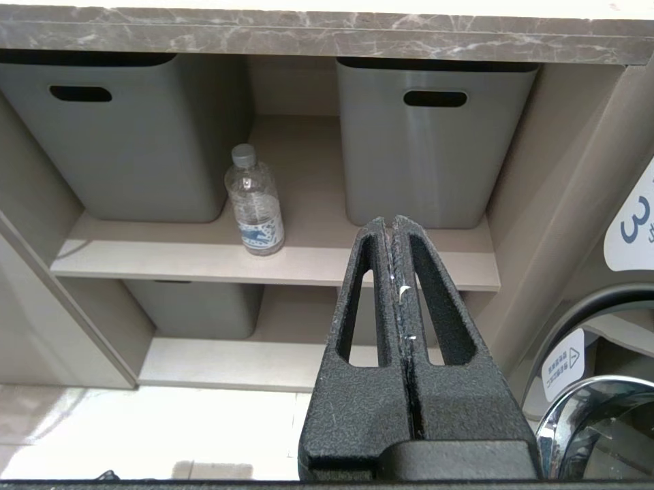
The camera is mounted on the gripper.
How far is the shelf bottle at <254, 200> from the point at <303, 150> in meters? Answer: 0.308 meters.
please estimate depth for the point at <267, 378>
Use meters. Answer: 1.045 meters.
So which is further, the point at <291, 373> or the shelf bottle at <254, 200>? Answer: The point at <291, 373>.
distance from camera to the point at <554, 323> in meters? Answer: 0.516 meters.
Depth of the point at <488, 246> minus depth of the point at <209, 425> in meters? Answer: -0.272 meters.
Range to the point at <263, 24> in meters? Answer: 0.359 meters.
